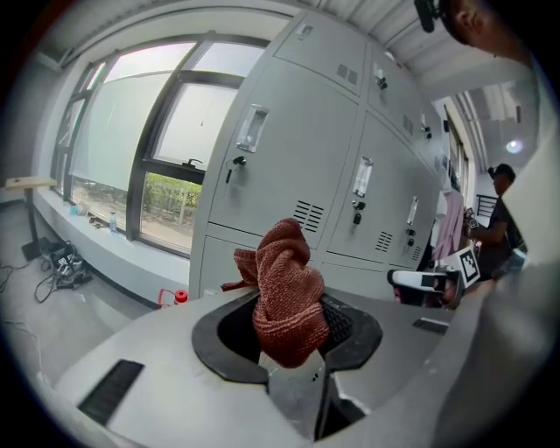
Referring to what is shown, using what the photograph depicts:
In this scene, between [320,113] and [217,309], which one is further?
[320,113]

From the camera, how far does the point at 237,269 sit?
0.293 metres

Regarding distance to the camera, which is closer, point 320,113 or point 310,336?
point 310,336

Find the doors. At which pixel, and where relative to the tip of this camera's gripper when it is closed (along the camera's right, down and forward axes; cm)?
[288,166], offset (0.7, -17.4, 15.6)

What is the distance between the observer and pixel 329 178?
28.7 centimetres

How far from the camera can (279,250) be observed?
8.2cm

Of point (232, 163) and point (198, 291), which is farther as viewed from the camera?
point (198, 291)

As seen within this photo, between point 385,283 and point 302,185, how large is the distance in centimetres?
49.5

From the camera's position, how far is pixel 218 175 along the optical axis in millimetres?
244

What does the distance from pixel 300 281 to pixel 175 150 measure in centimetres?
122.0

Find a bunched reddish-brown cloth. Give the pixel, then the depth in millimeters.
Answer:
[284,297], 72 millimeters

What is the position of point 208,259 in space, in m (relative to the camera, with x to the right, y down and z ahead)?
(-0.167, 0.083, 0.276)

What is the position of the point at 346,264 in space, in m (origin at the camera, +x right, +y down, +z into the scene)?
(0.188, 0.118, 0.346)

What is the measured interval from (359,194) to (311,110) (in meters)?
0.236

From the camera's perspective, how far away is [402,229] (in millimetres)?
372

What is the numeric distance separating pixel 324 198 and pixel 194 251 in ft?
1.056

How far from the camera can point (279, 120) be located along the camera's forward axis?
0.241m

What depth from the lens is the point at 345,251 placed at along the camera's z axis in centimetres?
33.5

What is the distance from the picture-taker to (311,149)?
0.873ft
